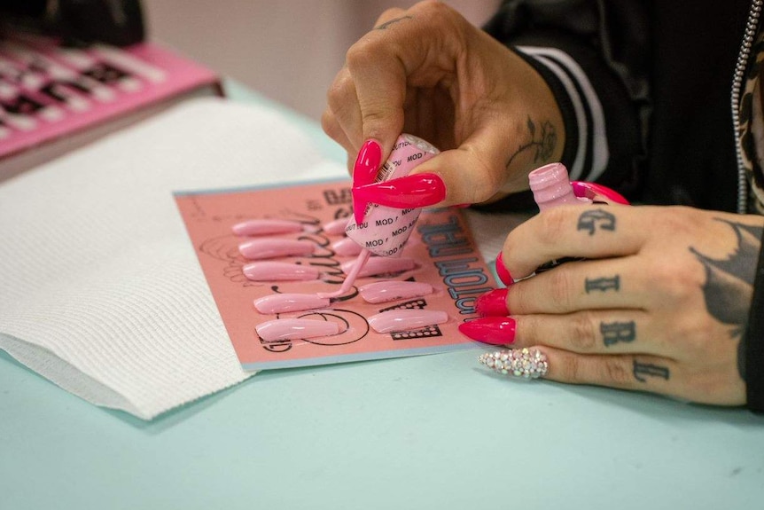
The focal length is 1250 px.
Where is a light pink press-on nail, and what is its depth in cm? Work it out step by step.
Pixel: (406, 319)
Endpoints: (369, 324), (448, 316)
Size in pixels = sqrt((448 - 369)**2 + (324 - 316)**2) = 79 px
True size ~ 2.7 cm
Distance = focal length * true size / size in pixels = 1250 * 2.7 / 79 = 42.7 cm
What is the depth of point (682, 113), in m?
0.480
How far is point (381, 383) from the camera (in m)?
0.406
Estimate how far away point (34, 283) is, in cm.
45.4
